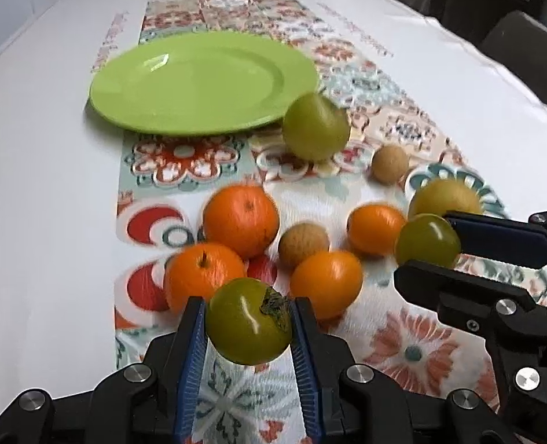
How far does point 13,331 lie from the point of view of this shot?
0.151m
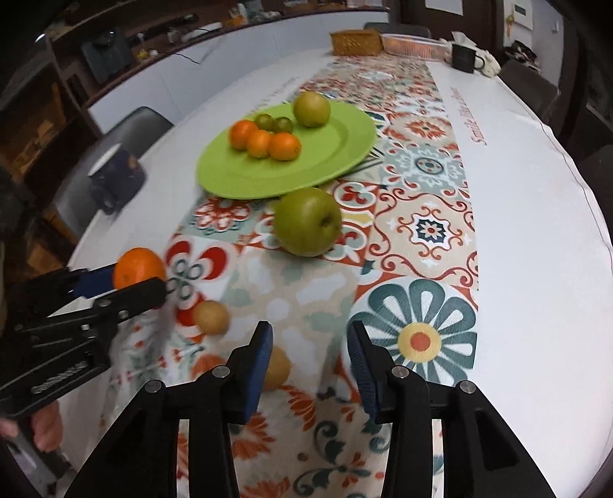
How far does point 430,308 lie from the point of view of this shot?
0.143m
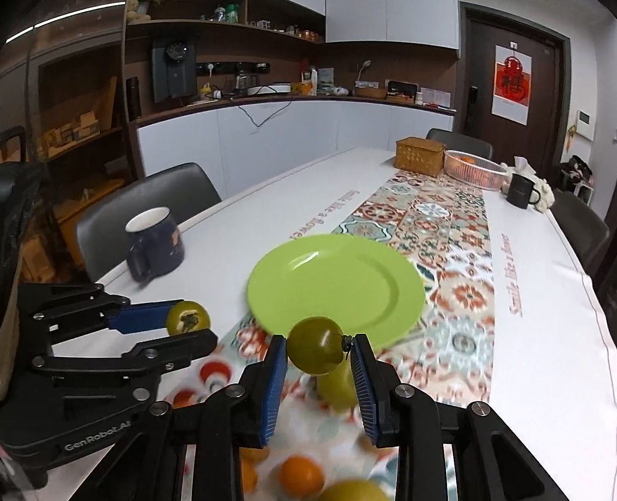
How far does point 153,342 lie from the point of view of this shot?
0.106m
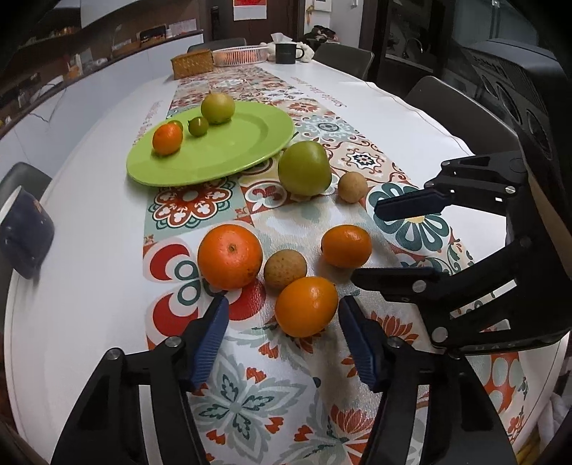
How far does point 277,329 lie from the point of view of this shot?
0.129m
